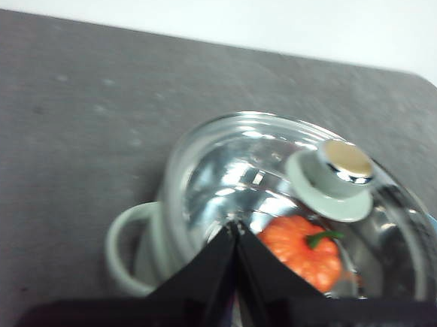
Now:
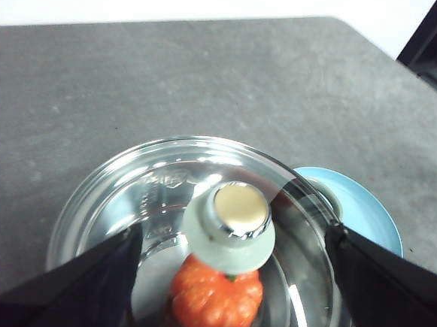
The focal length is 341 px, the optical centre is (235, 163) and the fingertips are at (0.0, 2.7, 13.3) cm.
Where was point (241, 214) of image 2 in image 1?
[346, 163]
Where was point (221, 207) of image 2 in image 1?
[328, 153]
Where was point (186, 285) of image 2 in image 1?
[270, 239]
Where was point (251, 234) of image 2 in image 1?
[354, 179]
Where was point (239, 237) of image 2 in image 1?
[342, 179]
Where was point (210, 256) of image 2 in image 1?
[311, 197]
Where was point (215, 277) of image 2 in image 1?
[297, 239]
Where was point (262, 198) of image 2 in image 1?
[365, 158]
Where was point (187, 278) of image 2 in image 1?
[272, 234]
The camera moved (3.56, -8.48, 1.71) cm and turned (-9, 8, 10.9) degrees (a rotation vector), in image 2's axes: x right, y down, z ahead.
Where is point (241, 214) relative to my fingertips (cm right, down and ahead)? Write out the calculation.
Match in image 1: (346, 163)
Lens distortion: small
Corrected for the turn = (346, 163) rotated by (9, -8, -10.9) degrees = (290, 94)
Shift in y = 94 − 214 = -120 px
Pixels from centre = 94 − 163 = -69 px
Depth = (focal length × move down − pixels from centre × move ahead) / shift = (341 × (-8.48) − (-69) × 1.71) / (-120) = (-2891.68 − (-117.99)) / (-120) = -2773.69 / (-120) = 23.1 cm
Right of the camera = (x − centre x) × depth / focal length = (241 − 235) × 23.1 / 341 = 0.4 cm
Down from the camera = (y − centre y) × depth / focal length = (214 − 163) × 23.1 / 341 = 3.5 cm
From the fingertips = (right, down, depth) − fingertips = (0.4, 3.5, 23.1) − (0.0, 2.7, 13.3) = (0.4, 0.8, 9.8) cm
Is that point where the fingertips would close? no
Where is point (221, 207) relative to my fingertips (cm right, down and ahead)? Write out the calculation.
Match in image 1: (328, 153)
Lens distortion: small
Corrected for the turn = (328, 153) rotated by (9, -8, -10.9) degrees = (271, 87)
Shift in y = 87 − 207 = -120 px
Pixels from centre = 87 − 163 = -76 px
Depth = (focal length × move down − pixels from centre × move ahead) / shift = (341 × (-8.48) − (-76) × 1.71) / (-120) = (-2891.68 − (-129.96)) / (-120) = -2761.72 / (-120) = 23.0 cm
Right of the camera = (x − centre x) × depth / focal length = (221 − 235) × 23.0 / 341 = -0.9 cm
Down from the camera = (y − centre y) × depth / focal length = (207 − 163) × 23.0 / 341 = 3.0 cm
From the fingertips = (right, down, depth) − fingertips = (-0.9, 3.0, 23.0) − (0.0, 2.7, 13.3) = (-0.9, 0.3, 9.7) cm
Is that point where the fingertips would close? no
